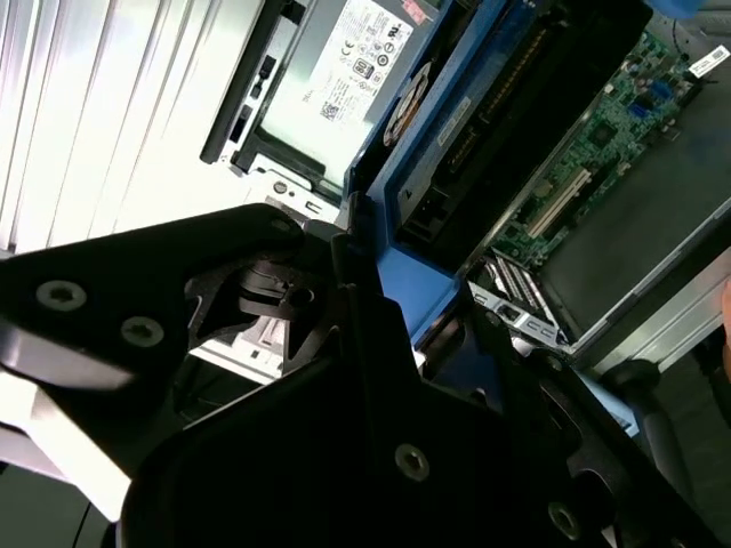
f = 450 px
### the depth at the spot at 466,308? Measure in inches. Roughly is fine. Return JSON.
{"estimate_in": 5}

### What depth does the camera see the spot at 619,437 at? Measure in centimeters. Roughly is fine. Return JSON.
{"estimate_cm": 10}

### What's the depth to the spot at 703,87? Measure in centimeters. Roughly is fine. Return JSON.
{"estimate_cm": 42}

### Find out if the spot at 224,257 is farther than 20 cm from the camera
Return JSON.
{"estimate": false}

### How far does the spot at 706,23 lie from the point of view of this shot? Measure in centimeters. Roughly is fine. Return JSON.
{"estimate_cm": 37}

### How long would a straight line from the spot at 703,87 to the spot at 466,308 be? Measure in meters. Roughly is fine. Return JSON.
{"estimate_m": 0.45}

